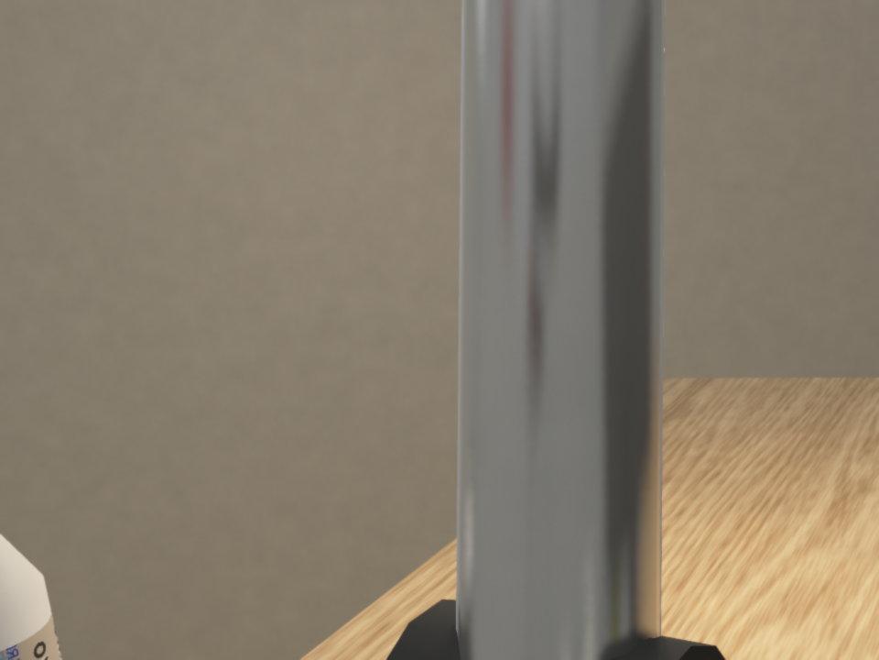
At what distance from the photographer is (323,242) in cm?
244.2

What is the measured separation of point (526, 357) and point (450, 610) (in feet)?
0.354

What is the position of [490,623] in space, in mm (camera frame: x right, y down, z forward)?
(16, 94, 340)

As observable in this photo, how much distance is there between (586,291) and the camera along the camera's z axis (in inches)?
13.09

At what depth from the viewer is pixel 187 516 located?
2.495m

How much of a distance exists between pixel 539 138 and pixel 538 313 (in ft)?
0.182

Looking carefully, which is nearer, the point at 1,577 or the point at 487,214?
the point at 487,214

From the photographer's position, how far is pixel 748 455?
1156 mm

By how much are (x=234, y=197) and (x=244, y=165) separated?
7.5 centimetres

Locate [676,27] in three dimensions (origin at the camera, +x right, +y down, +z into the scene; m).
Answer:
(0.556, -0.708, 2.485)

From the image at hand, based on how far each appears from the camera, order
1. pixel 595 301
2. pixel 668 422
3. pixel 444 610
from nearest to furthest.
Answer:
pixel 595 301
pixel 444 610
pixel 668 422

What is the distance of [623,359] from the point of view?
1.104 feet

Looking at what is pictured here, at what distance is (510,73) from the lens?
0.341 meters

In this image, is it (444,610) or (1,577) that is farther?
(1,577)

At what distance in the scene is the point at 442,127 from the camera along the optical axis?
8.009 feet

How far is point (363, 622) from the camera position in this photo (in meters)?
0.879

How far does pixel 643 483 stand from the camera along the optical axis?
0.342 metres

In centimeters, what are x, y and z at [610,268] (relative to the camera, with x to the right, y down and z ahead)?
(5.4, -2.0, 33.5)

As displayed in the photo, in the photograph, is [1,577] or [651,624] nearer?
[651,624]

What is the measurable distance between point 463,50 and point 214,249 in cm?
210.9

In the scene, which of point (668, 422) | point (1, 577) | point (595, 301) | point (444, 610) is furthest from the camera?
point (668, 422)

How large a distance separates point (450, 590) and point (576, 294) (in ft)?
2.073

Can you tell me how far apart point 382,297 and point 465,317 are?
83.97 inches
